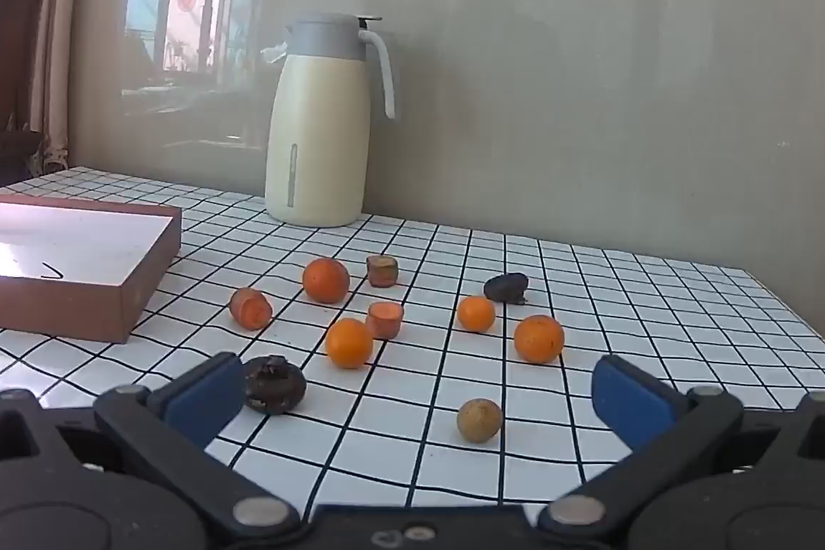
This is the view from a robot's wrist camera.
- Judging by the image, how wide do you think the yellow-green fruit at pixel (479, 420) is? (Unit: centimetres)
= 2.7
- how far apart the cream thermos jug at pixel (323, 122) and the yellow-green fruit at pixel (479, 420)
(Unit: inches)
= 17.6
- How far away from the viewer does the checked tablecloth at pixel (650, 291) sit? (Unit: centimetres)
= 58.9
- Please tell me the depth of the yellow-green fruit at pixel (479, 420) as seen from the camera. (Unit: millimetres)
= 290
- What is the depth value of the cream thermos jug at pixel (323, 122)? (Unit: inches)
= 25.0
